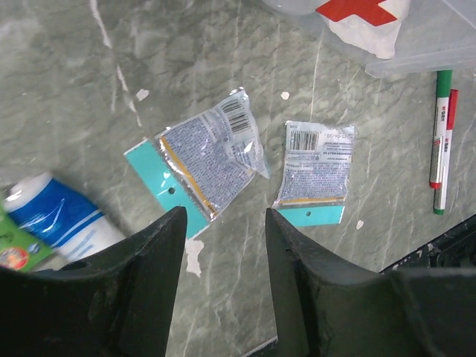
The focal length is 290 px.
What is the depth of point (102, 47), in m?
0.18
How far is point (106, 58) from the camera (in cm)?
18.6
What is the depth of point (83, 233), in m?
0.18
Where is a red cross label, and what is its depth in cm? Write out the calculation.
Pixel: (336, 10)
Opposite edges: (320, 13), (390, 13)
Size in the image = 390 - 320 = 70 px
Physical size: about 4.5 cm
Distance = focal length * physical size / size in the image = 290 * 4.5 / 70 = 18.6 cm
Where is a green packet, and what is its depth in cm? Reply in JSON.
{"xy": [22, 251], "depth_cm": 17.3}
